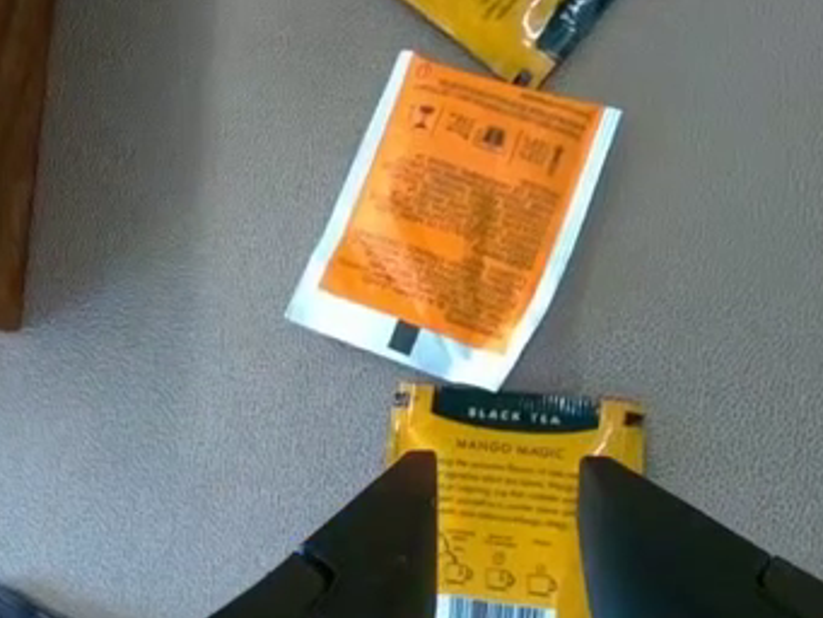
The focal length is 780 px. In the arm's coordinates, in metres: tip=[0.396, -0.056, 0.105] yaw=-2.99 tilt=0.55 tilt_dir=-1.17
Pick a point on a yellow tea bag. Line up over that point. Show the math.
Yellow tea bag: pixel (510, 551)
Spot straight below the gripper: (546, 500)
Gap right in the picture ≈ -0.009 m
Gap up in the picture ≈ -0.013 m
Picture right, in the arm's axes = (cos(yaw), sin(yaw)) = (cos(-2.99), sin(-2.99)) = (-0.989, -0.151)
Picture up, in the arm's axes = (-sin(yaw), cos(yaw)) = (0.151, -0.989)
Move = gap right × picture right + gap up × picture up = -0.009 × (-0.989, -0.151) + (-0.013) × (0.151, -0.989) = (0.007, 0.014) m
Goal = tip + move = (0.396, -0.056) + (0.007, 0.014) = (0.403, -0.042) m
Length of the move = √(0.007² + 0.014²) = 0.016 m
Lined up before the move (within 0.02 m)? 0.016 < 0.02, so yes
